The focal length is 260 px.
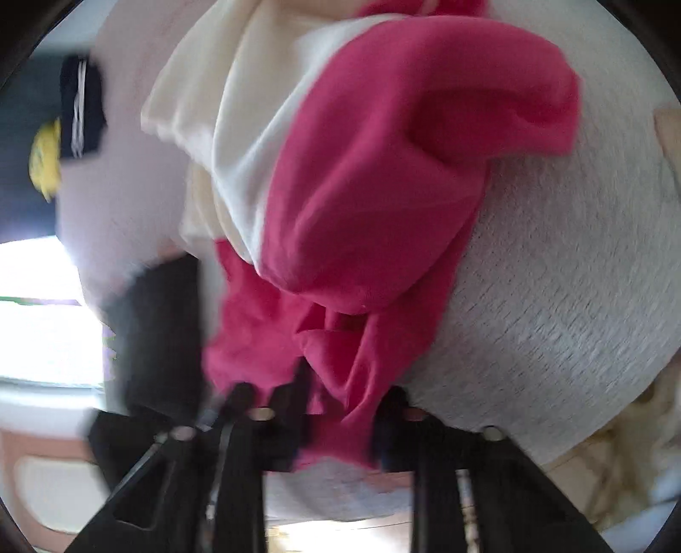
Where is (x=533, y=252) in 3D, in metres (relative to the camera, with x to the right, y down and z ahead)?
(0.074, -0.015, 0.079)

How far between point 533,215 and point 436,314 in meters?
0.060

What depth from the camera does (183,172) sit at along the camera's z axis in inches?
15.63

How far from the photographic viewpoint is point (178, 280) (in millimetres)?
309

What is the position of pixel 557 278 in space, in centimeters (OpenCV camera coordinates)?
(8.1, -0.5, 7.2)

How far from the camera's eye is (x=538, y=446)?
73 millimetres

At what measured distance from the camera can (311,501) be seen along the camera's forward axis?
13.8cm

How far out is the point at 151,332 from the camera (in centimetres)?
26.0

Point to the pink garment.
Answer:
(383, 169)

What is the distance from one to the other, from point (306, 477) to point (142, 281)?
12.45 inches

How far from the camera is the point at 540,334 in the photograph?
0.255ft

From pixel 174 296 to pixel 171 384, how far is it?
114 millimetres

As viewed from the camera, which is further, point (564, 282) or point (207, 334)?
point (207, 334)

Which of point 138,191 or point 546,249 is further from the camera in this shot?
point 138,191

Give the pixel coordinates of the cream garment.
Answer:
[238,127]

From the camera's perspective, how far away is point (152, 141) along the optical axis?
13.62 inches

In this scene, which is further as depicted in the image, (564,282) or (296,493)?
(296,493)

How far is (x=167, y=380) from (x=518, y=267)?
1.110 feet

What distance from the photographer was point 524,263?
8.2 centimetres
